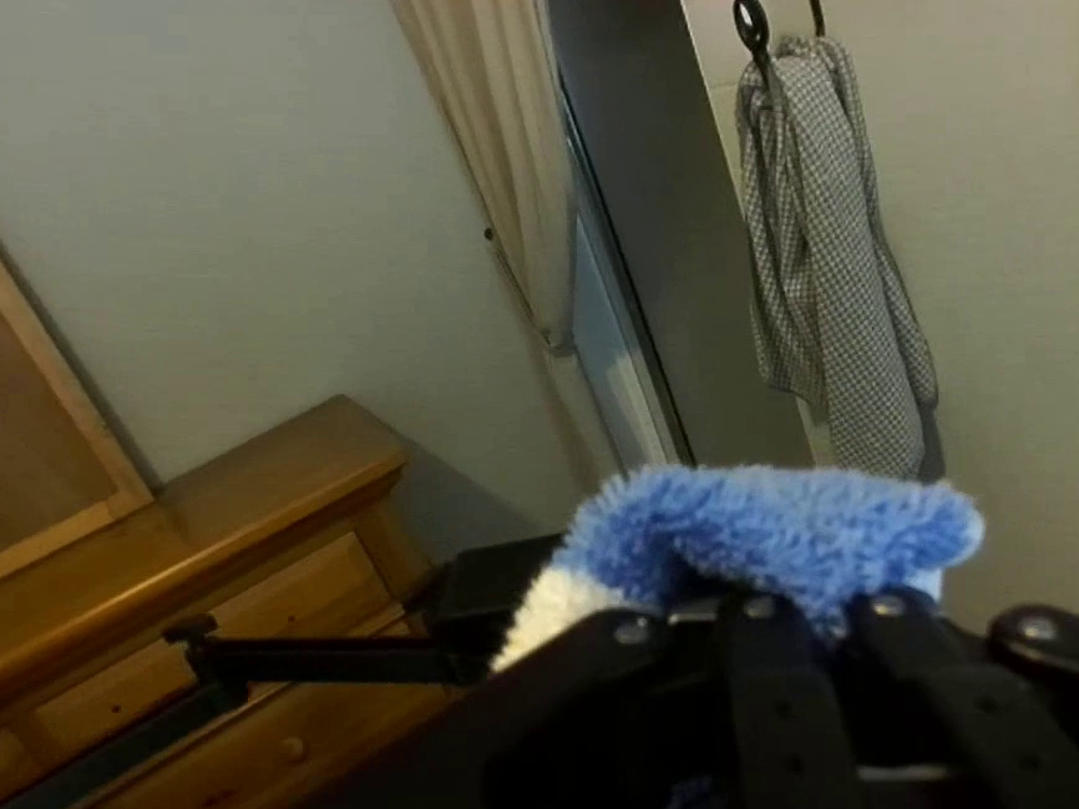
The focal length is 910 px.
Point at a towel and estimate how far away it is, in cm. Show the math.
Position in the image: (841, 345)
Endpoints: (755, 286), (889, 249)
Apparent size = √((889 − 755)² + (286 − 249)²) = 139 px
Actual size ≈ 17.5 cm
Depth = focal length × actual size ÷ apparent size = 910 × 17.5 ÷ 139 = 114.6 cm
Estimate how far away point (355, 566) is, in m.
1.539
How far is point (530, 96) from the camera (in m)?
1.454
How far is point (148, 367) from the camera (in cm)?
171.3
